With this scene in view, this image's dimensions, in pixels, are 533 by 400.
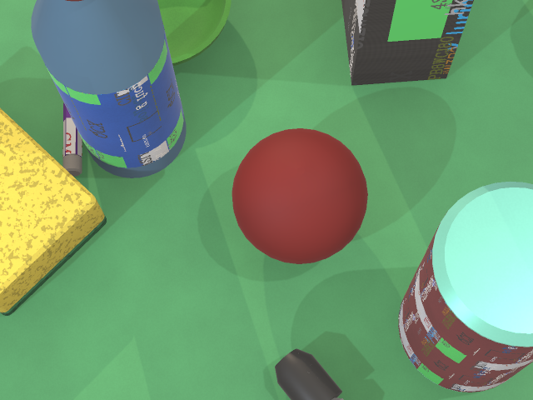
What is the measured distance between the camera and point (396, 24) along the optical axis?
45.9cm

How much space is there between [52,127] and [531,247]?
0.898 feet

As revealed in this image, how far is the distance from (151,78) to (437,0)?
5.50 inches

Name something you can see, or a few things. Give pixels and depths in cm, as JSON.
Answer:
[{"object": "ball", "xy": [300, 196], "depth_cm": 42.8}]

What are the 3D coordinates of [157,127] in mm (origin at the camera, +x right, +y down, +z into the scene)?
(-53, -35, 459)

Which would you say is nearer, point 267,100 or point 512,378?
point 512,378

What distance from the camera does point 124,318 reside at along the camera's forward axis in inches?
18.71

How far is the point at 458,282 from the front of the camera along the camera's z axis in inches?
13.92

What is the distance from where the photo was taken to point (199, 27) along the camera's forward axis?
527 mm

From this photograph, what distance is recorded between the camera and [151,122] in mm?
449

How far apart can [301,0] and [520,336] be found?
26.3cm

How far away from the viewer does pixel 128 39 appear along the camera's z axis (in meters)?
0.39

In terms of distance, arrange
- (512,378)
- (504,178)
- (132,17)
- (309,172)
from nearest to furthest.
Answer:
(132,17)
(309,172)
(512,378)
(504,178)

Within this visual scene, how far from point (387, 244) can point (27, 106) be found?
0.693 feet

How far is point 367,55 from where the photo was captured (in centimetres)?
48.6

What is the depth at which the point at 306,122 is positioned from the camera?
0.51 metres

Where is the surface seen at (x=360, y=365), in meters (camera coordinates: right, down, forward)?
(0.047, 0.082, 0.465)

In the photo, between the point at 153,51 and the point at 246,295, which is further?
the point at 246,295
